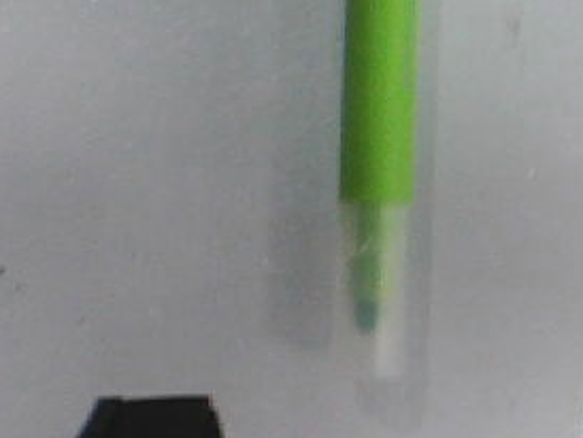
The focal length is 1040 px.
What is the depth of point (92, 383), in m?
0.231
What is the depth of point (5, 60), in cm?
23.6
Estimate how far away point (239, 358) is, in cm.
23.1
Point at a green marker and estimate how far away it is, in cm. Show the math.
Pixel: (375, 143)
Edge pixels: (344, 48), (413, 50)
Apparent size = √((413 − 344)² + (50 − 48)²) = 69 px
Real size ≈ 1.5 cm
Distance = focal length × real size / apparent size = 1040 × 1.5 / 69 = 22.6 cm
